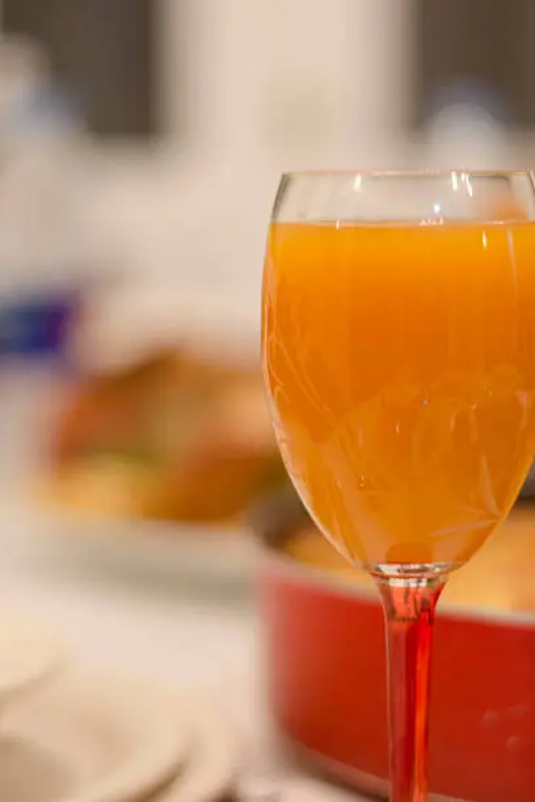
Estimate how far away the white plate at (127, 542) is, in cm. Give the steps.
Opposite edges: (0, 534), (257, 565)
True span ~ 9.3 cm
Span in pixels = sqrt((257 - 0)**2 + (565 - 534)**2) = 259 px
Focal length ~ 2630 px
Depth = focal length * true span / span in pixels = 2630 * 9.3 / 259 = 94.4 cm
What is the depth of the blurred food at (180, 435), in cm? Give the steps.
Opposite edges: (50, 453), (279, 455)
True span ~ 10.1 cm
Span in pixels = sqrt((279 - 50)**2 + (455 - 453)**2) = 229 px
Depth = focal length * true span / span in pixels = 2630 * 10.1 / 229 = 116.0 cm
